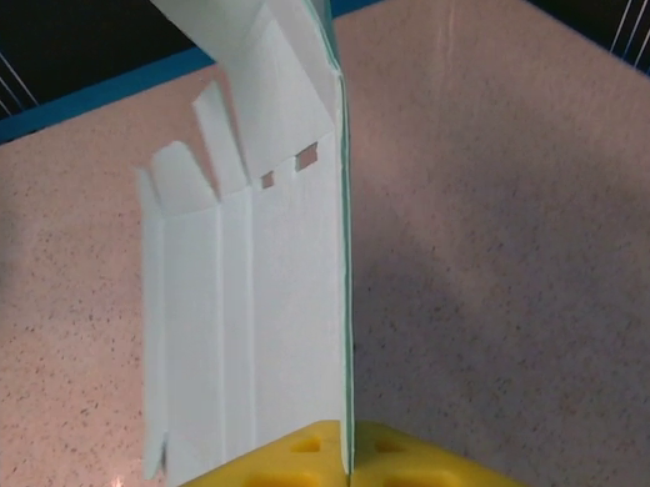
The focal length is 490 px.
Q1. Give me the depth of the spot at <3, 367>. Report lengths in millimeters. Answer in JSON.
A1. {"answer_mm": 416}

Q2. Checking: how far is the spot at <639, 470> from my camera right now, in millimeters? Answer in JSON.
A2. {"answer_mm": 296}

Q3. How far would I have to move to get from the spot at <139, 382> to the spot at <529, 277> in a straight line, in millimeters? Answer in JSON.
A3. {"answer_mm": 325}

